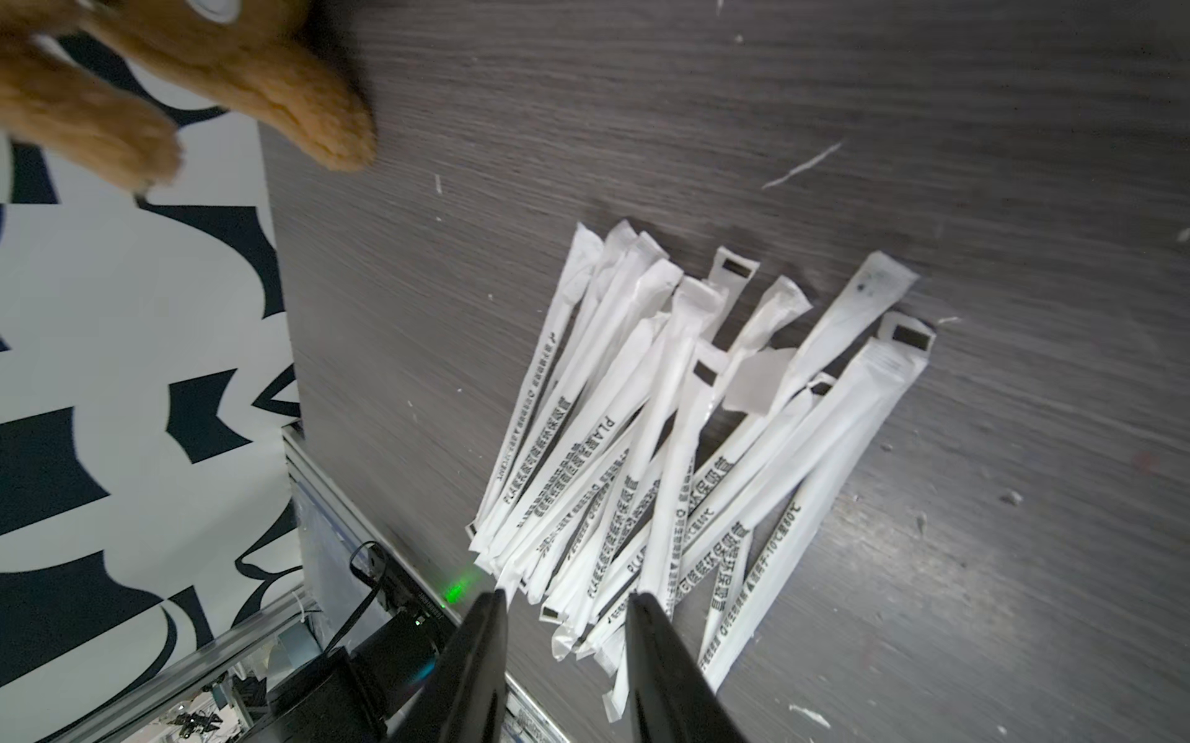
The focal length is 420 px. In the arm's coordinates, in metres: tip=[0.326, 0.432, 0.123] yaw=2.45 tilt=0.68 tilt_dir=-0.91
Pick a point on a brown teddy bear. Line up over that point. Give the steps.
Brown teddy bear: at (220, 47)
Spot straight below the gripper: (726, 445)
Error right in the picture ≈ -0.237 m
Error up in the picture ≈ 0.153 m
Picture right, in the arm's axes = (cos(yaw), sin(yaw)) = (cos(2.45), sin(2.45)) = (-0.770, 0.638)
Picture up, in the arm's axes = (-sin(yaw), cos(yaw)) = (-0.638, -0.770)
Move = error right × picture right + error up × picture up = -0.237 × (-0.770, 0.638) + 0.153 × (-0.638, -0.770) = (0.085, -0.269) m
Target = tip + move = (0.326, 0.432) + (0.085, -0.269) = (0.411, 0.163) m
Distance to move = √(0.085² + (-0.269)²) = 0.282 m
Lined up before moving (within 0.02 m)? 0.282 ≥ 0.02, so no
